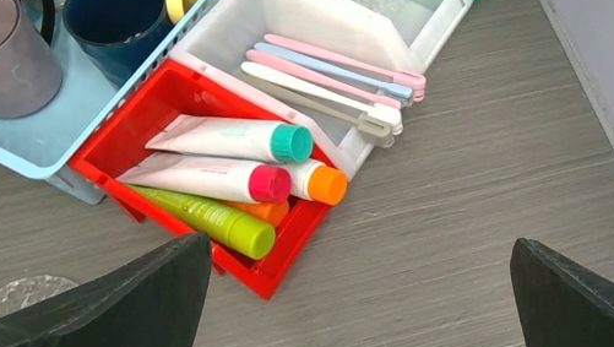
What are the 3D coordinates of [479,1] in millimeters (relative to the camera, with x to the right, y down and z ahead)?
(189, -188, 566)

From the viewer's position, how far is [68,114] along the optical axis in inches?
21.08

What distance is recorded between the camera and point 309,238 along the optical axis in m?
0.434

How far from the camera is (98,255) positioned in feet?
1.546

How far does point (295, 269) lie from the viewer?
451 millimetres

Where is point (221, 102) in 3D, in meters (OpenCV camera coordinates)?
(-0.069, -0.058, 0.448)

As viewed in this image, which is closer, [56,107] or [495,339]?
[495,339]

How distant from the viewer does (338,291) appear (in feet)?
1.442

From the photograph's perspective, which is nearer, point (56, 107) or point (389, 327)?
point (389, 327)

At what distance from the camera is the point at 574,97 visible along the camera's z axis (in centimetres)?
50.5

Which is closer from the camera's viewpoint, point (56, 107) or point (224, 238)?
point (224, 238)

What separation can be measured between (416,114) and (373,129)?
0.087 metres

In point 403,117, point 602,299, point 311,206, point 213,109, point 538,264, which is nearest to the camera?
point 602,299

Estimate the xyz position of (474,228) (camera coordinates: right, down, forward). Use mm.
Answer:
(148, 49, 453)

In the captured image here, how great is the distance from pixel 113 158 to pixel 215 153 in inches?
3.44

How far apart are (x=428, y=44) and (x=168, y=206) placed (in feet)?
0.900

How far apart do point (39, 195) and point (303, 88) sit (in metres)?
0.255

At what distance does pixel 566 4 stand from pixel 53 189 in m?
0.557

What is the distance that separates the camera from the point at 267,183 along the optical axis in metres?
0.383

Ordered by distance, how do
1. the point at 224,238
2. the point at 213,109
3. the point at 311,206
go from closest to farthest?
the point at 224,238 < the point at 311,206 < the point at 213,109

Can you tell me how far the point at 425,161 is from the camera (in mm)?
485

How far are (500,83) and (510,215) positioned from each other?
0.142 metres

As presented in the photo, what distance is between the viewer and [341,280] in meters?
0.443
